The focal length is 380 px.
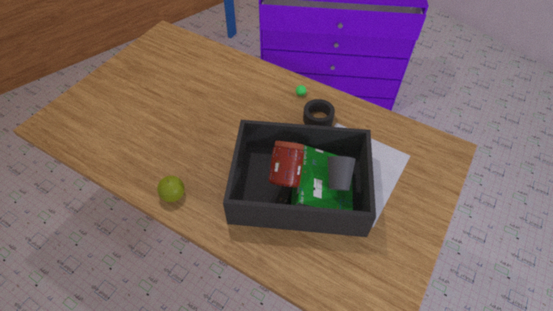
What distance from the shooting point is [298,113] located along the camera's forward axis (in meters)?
1.36

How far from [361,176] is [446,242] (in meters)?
1.10

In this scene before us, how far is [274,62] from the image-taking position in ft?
7.35

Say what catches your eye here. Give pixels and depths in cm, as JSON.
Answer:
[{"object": "cup", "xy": [340, 172], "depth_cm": 102.0}, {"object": "jar", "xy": [286, 164], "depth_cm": 99.2}, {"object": "ball", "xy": [300, 90], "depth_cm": 138.0}]

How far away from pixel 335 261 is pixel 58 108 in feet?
3.62

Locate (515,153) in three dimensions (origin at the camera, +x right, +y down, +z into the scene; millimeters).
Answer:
(1473, -9, 2326)

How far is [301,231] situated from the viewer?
42.36 inches

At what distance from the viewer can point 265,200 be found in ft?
3.72

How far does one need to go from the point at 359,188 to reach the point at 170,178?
22.42 inches

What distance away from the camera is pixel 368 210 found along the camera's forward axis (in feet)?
3.33

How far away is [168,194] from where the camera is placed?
1.08 metres

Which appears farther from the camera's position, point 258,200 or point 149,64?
point 149,64

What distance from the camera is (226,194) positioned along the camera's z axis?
1.01 metres

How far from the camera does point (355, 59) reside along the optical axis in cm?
216.8

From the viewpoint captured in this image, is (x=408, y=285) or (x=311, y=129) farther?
(x=311, y=129)

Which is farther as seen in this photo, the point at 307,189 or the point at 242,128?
the point at 242,128

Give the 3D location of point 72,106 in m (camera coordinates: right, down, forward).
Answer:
(-0.740, -0.178, 1.370)

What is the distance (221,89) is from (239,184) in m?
0.44
